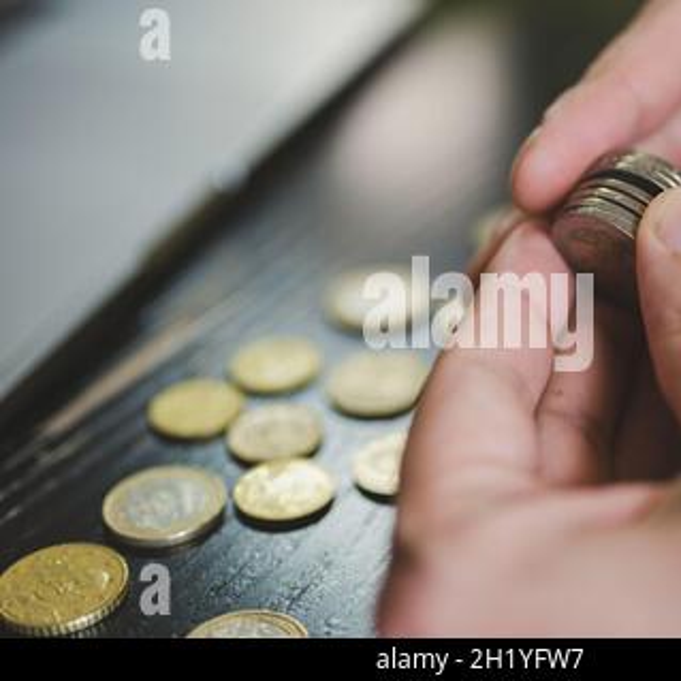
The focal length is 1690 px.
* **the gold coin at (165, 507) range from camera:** 31.1 centimeters
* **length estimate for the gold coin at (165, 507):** 2.3 centimeters
